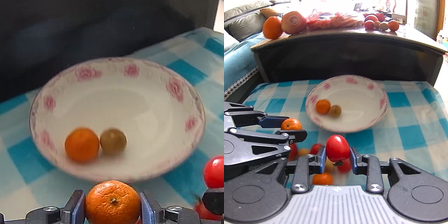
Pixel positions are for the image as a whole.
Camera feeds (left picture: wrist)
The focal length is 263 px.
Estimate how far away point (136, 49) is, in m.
0.40
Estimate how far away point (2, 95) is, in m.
0.32
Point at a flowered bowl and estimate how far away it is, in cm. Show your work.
Pixel: (183, 96)
Endpoints: (29, 120), (205, 120)
Span in the image = 205 - 29 = 176 px
True span ≈ 18.0 cm
Distance from the camera = focal length * true span / span in the image = 263 * 18.0 / 176 = 26.9 cm
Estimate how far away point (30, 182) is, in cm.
25.2
